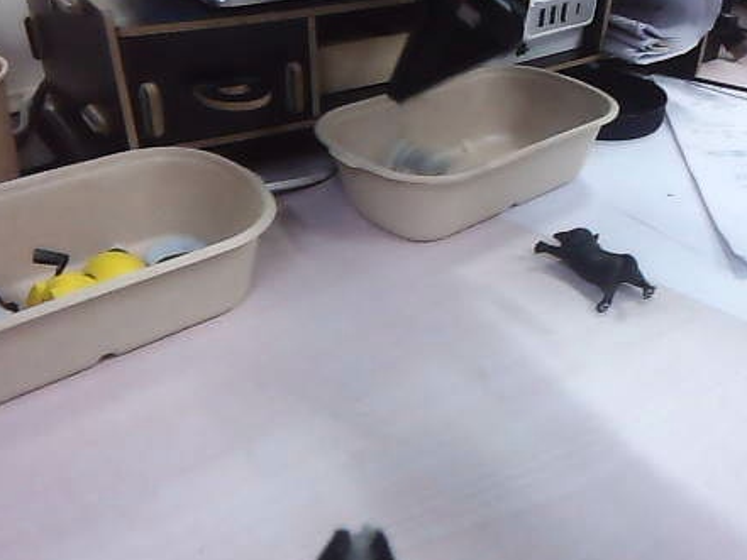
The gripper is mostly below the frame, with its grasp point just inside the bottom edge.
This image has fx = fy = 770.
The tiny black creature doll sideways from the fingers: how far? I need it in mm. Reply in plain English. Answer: Just about 89 mm to the right.
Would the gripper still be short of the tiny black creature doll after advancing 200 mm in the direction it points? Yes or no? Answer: yes
